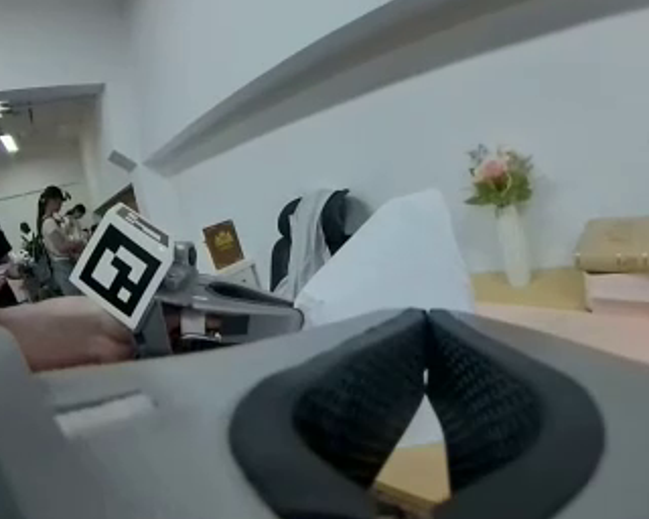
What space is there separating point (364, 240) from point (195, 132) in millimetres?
1642

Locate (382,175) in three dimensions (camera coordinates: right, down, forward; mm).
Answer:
(174, -259, 929)

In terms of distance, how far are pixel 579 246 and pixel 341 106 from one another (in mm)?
816

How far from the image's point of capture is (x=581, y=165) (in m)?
0.515

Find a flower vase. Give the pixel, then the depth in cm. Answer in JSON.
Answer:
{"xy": [508, 215], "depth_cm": 62.4}

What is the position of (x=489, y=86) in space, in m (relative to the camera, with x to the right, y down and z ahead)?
(0.390, -0.412, 0.582)

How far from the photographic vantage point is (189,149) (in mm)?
1900

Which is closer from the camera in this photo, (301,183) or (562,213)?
(562,213)

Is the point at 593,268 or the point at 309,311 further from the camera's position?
the point at 593,268

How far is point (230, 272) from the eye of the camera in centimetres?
169.9

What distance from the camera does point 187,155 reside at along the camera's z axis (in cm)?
194.4

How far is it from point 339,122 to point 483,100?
50.2 cm

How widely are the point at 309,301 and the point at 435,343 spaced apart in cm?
21.5

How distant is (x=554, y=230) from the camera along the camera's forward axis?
0.628 m

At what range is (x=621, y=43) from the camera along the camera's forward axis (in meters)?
0.325

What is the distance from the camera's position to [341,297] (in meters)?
0.301

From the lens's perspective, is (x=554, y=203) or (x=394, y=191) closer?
(x=554, y=203)

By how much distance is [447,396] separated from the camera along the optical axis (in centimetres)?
10.4
